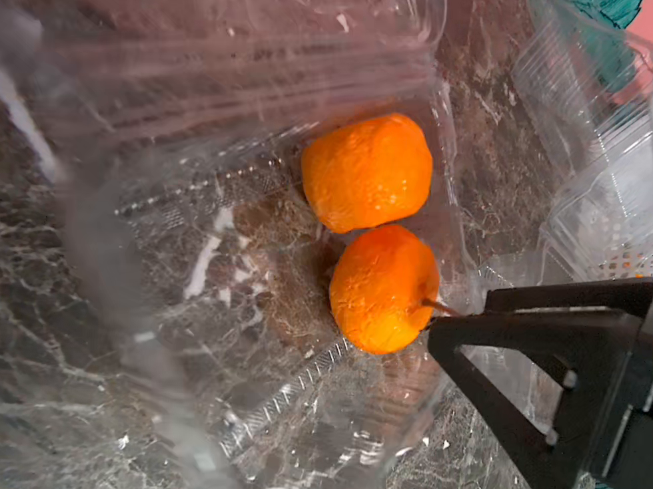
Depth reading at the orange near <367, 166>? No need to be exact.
The camera is 18 cm from the orange near <367, 166>.
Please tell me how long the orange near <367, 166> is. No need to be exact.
Estimated 6 cm.
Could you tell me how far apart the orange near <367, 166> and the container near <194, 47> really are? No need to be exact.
roughly 8 cm
